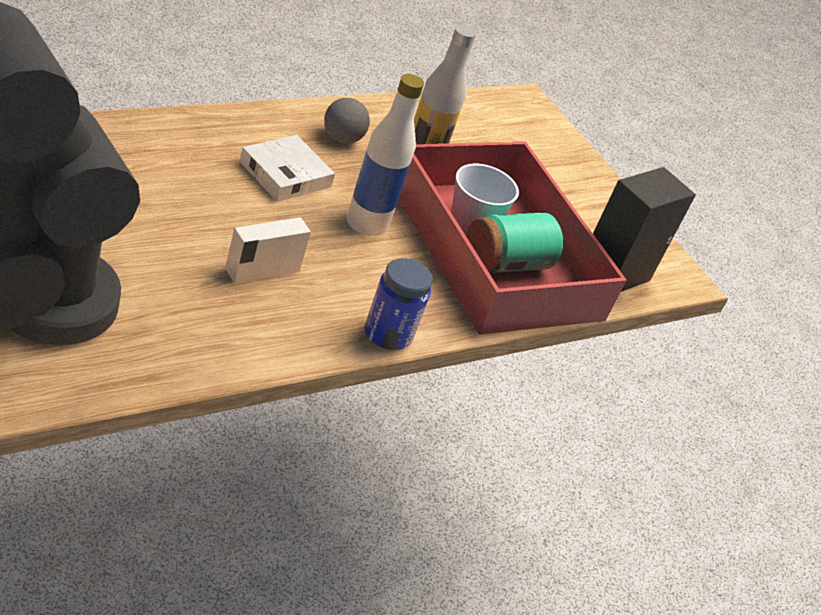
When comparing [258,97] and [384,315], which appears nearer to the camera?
[384,315]

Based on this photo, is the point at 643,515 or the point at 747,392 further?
the point at 747,392

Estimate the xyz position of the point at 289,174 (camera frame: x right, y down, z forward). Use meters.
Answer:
(-0.164, -0.180, 1.684)

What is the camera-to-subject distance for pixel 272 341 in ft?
4.850

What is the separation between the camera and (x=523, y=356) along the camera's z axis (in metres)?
2.665

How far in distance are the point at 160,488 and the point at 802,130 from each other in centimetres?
245.7

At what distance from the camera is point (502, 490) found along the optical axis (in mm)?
2366

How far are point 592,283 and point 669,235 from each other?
0.171 meters

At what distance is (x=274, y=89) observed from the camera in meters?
3.163

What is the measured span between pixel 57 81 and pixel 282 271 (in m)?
0.481

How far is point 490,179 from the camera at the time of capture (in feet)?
5.721

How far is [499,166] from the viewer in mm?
1823

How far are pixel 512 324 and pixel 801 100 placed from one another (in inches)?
104.78

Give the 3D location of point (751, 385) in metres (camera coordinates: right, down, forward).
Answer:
(0.770, 0.177, 2.805)

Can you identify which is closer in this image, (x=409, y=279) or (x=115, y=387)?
(x=115, y=387)

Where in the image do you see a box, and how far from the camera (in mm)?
[267, 250], 1522 mm

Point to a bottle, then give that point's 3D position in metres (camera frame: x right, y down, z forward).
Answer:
[386,162], at (-0.031, -0.186, 1.597)

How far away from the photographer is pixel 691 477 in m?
2.532

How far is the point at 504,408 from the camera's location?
8.307 ft
